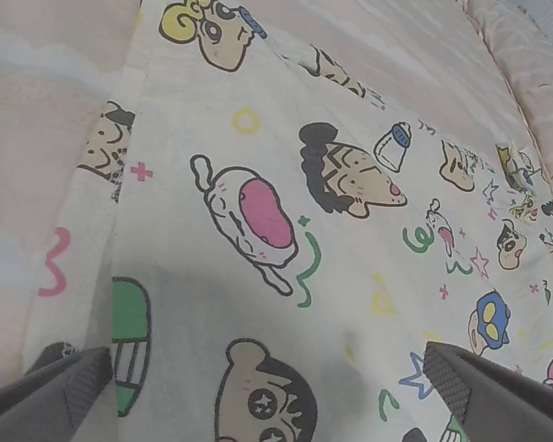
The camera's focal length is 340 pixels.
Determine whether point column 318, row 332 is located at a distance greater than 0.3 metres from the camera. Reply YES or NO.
NO.
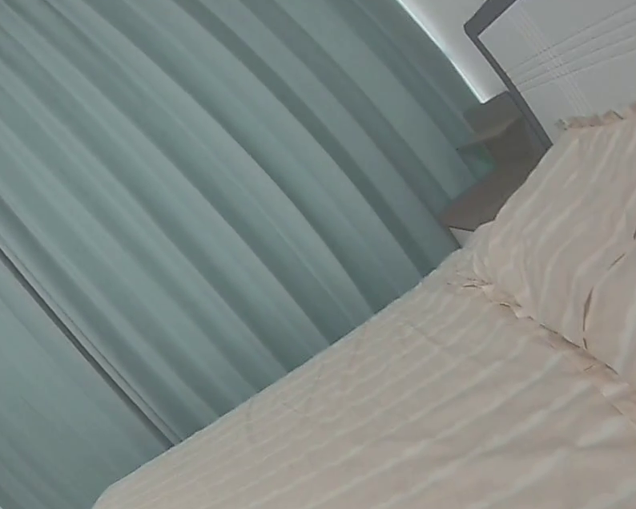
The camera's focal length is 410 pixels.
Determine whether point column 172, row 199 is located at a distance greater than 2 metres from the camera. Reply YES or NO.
NO.
